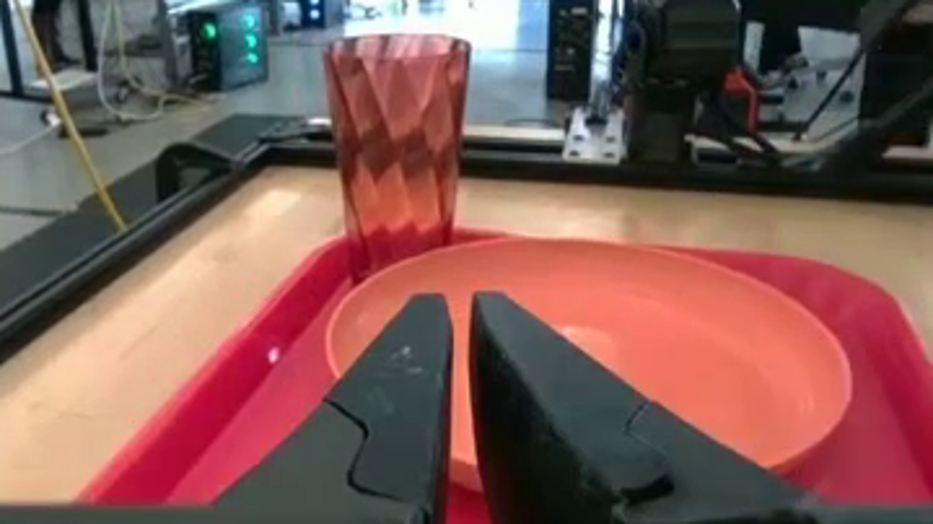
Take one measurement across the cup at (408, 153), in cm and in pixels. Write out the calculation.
Actual size ≈ 7.7 cm
Opposite edges: (337, 161), (461, 148)
Apparent size = √((461 - 337)² + (161 - 148)²) = 125 px
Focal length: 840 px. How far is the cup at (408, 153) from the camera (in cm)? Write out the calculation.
Distance from the camera = focal length · actual size / apparent size = 840 · 7.7 / 125 = 51.7 cm
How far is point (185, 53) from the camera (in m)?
4.431
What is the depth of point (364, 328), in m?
0.460
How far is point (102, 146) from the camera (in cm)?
362.9
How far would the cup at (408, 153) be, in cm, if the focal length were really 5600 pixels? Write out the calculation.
Distance from the camera = focal length · actual size / apparent size = 5600 · 7.7 / 125 = 345.0 cm
